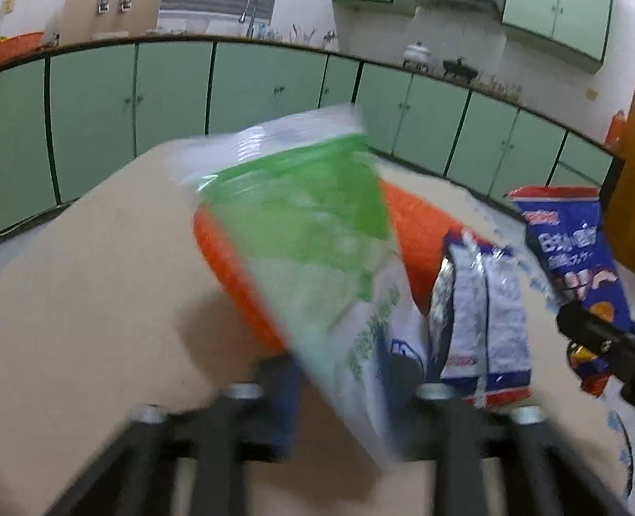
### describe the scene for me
A gripper is over a light tabletop in a kitchen, with a green and white plastic package in front of it and an orange container behind that. Blue and silver packets sit to the right, one of them by another dark gripper. Pale green cabinets with a dark-edged counter run along the back wall.

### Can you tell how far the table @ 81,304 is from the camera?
approximately 0.19 m

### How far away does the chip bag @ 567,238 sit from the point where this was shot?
approximately 0.13 m

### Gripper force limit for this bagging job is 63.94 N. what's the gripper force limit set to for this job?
The gripper force limit is 63.94 N.

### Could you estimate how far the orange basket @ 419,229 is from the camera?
approximately 0.23 m

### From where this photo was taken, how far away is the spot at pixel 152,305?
approximately 0.21 m

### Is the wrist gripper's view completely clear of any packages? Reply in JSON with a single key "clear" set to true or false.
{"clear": false}

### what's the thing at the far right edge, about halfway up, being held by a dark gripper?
a blue and red snack packet

